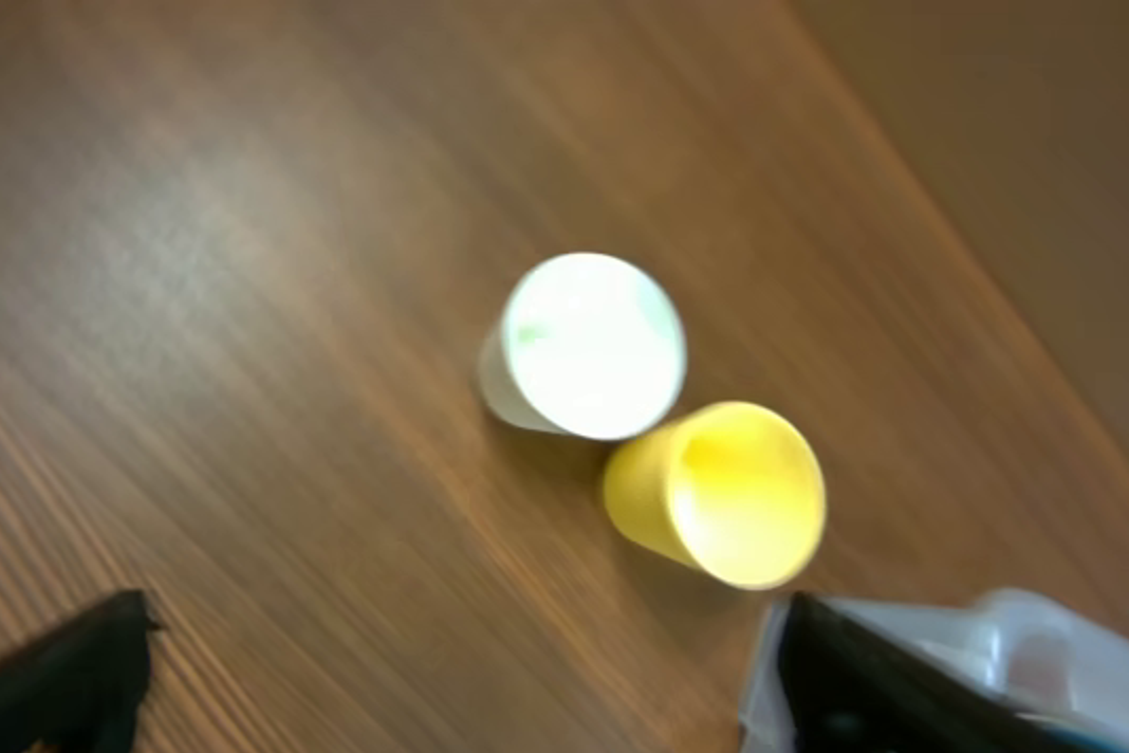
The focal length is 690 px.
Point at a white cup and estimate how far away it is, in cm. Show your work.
Position in the image: (584, 345)
Opposite edges: (570, 434), (600, 255)
Size in the image = √((600 - 570)² + (434 - 255)²) = 181 px
Actual size ≈ 7.7 cm
Distance = focal length × actual size / size in the image = 690 × 7.7 / 181 = 29.4 cm
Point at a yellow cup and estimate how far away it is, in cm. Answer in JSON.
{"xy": [728, 491], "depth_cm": 33.8}
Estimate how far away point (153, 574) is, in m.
0.300
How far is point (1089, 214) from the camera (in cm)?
49.4
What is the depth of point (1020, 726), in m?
0.061
